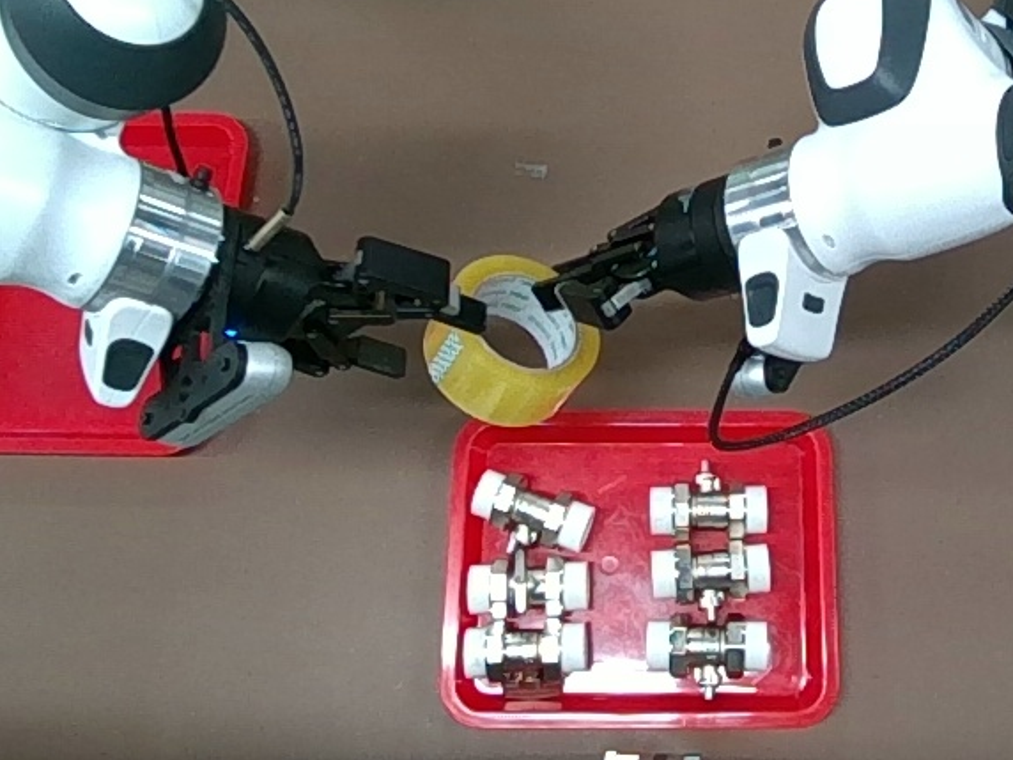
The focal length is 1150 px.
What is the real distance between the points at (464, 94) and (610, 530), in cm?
46.1
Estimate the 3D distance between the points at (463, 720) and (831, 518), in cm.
35.5
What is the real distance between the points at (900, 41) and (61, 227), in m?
0.448
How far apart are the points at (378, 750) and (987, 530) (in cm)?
56.0
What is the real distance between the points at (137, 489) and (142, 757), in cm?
22.6
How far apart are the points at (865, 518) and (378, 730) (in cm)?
45.8
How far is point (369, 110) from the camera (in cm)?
117.1
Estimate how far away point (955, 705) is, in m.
0.988
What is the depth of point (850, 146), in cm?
64.7
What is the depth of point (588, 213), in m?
1.133
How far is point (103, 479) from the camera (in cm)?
104.8
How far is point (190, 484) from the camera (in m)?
1.047
